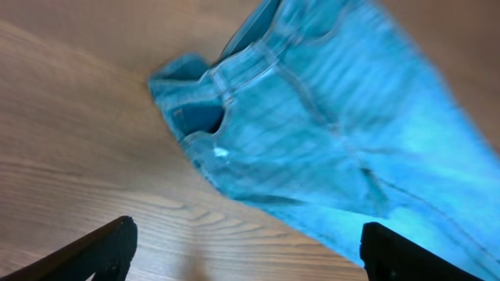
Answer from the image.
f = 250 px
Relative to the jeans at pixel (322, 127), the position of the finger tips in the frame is lower.
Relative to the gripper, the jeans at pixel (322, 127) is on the right.
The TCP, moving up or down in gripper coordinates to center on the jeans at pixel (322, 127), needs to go 0.085 meters down.
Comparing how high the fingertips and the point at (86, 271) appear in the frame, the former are higher.
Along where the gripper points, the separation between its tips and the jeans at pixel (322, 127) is 0.300 meters.
